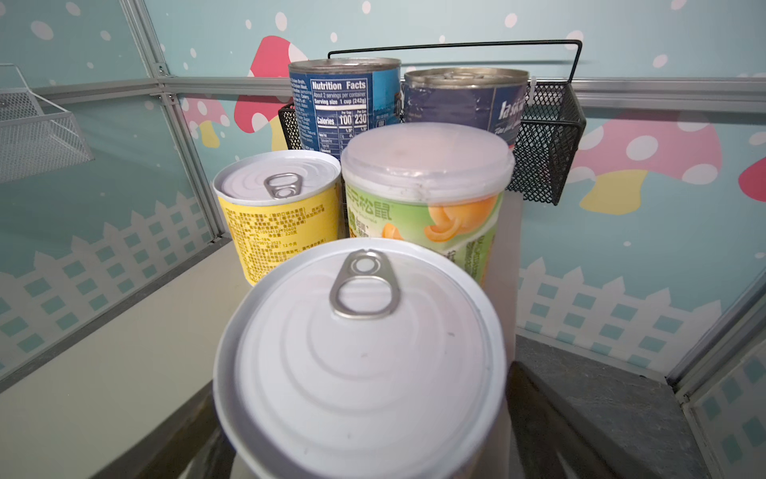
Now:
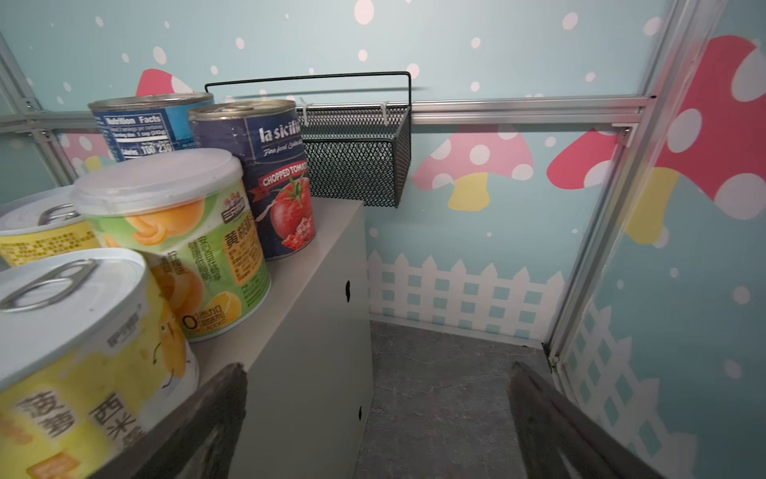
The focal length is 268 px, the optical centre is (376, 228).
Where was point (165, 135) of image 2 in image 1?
[365, 105]
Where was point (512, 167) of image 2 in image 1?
[686, 166]
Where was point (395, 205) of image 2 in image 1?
[554, 202]
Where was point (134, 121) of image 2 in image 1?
[341, 86]
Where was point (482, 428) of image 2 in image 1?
hidden
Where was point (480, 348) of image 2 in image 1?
[587, 369]
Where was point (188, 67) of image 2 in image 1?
[307, 34]
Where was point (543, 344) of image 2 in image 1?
[668, 378]
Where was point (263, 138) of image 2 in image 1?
[502, 114]
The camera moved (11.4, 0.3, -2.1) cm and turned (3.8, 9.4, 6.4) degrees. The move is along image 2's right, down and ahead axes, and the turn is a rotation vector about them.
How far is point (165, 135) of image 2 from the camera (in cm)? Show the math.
Match in image 1: (365, 105)
Lens distortion: small
With the camera's turn undone = (365, 105) rotated by (-3.8, -9.4, -6.4) degrees = (308, 128)
Disparity in x = 308 - 165 = 143 px
Pixels from centre = 308 - 376 = -68 px
Depth = (focal length * move right - pixels from centre * move ahead) / disparity = (268 * 11.4 - (-68) * (-2.1)) / 143 = (3055.2 - 142.8) / 143 = 2912.4 / 143 = 20.4 cm
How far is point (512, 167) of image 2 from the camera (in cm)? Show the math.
Match in image 1: (686, 166)
Lens distortion: small
With the camera's turn undone = (686, 166) rotated by (-3.8, -9.4, -6.4) degrees = (589, 166)
Disparity in x = 589 - 512 = 77 px
Pixels from centre = 589 - 376 = 213 px
Depth = (focal length * move right - pixels from centre * move ahead) / disparity = (268 * 11.4 - 213 * (-2.1)) / 77 = (3055.2 - (-447.3)) / 77 = 3502.5 / 77 = 45.5 cm
